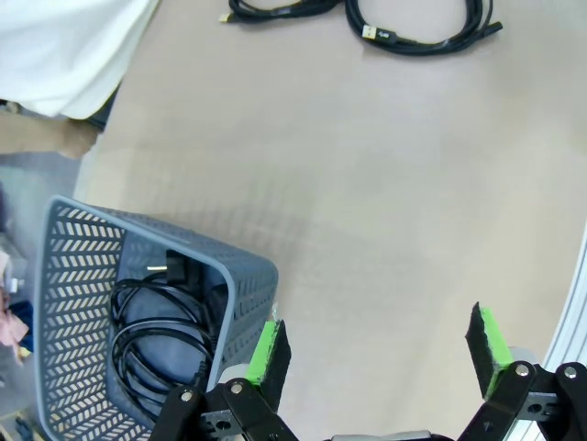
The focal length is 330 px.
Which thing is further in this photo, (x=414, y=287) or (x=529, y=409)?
(x=414, y=287)

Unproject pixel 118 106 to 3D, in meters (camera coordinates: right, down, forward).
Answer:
(-0.240, -0.163, 0.390)

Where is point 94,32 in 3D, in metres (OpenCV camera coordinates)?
(-0.266, -0.256, 0.330)

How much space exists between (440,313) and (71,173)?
1.894 metres

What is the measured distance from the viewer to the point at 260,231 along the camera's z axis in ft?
1.103

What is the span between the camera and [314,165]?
0.325 metres

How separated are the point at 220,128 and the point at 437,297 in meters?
0.286

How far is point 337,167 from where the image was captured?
31.9cm

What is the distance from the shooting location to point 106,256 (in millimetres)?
348

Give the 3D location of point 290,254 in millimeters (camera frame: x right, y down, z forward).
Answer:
(-4, 28, 328)

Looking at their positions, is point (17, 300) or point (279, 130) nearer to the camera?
point (279, 130)

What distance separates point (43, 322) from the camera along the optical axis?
0.891 ft

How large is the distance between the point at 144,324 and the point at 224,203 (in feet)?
0.575

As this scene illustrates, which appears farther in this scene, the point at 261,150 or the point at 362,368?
the point at 261,150

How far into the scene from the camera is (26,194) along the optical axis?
1668mm

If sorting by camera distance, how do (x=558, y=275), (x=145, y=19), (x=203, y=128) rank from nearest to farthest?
(x=558, y=275), (x=203, y=128), (x=145, y=19)

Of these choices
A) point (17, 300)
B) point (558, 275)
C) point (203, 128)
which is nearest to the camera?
point (558, 275)

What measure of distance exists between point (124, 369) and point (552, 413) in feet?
1.359

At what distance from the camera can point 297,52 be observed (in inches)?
13.08

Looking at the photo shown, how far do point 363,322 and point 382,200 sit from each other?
0.119 meters

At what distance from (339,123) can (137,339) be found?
34.1cm

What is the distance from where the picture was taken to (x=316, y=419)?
1.037 feet

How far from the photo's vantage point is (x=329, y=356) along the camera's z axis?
31.6 centimetres
